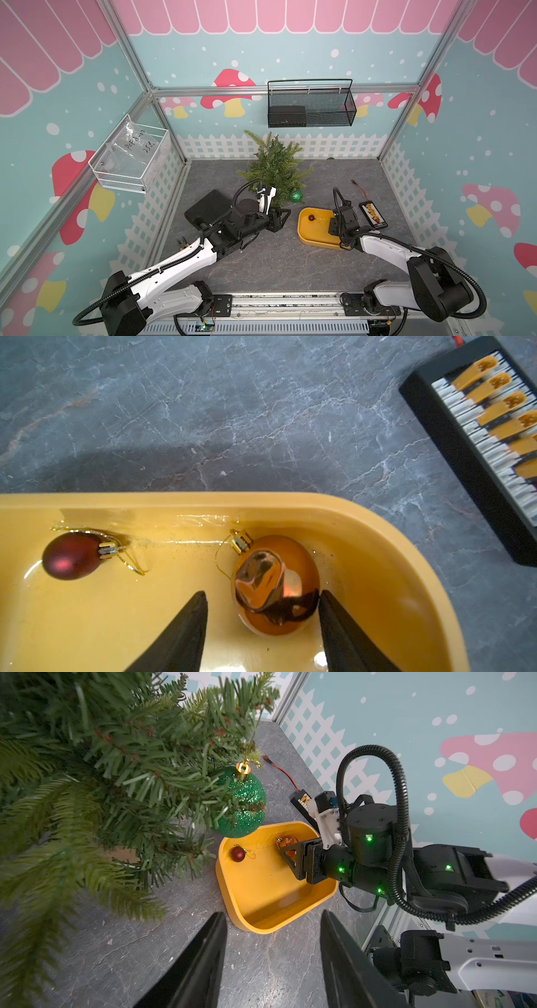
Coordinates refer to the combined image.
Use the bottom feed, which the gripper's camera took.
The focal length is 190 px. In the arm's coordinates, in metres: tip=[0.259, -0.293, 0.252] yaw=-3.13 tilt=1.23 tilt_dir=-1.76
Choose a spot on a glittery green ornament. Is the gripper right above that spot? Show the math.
Glittery green ornament: at (244, 803)
Spot straight below the gripper: (183, 983)
Gap right in the image ~ -0.028 m, ignoring height (the point only appears right of the landing spot because of the viewpoint)
Gap up in the image ~ 0.067 m
Image right, in the arm's axes = (cos(yaw), sin(yaw)) = (cos(-3.13), sin(-3.13)) = (-1.000, -0.012)
Image up, in the arm's axes = (-sin(yaw), cos(yaw)) = (0.012, -1.000)
Move = gap right * image right + gap up * image up = -0.028 * (-1.000, -0.012) + 0.067 * (0.012, -1.000) = (0.029, -0.067) m
New position = tip + move = (0.259, -0.293) + (0.029, -0.067) = (0.288, -0.360) m
Length of the move = sqrt(0.029**2 + (-0.067)**2) = 0.073 m
Lined up (within 0.02 m)? 0.073 >= 0.02, so no
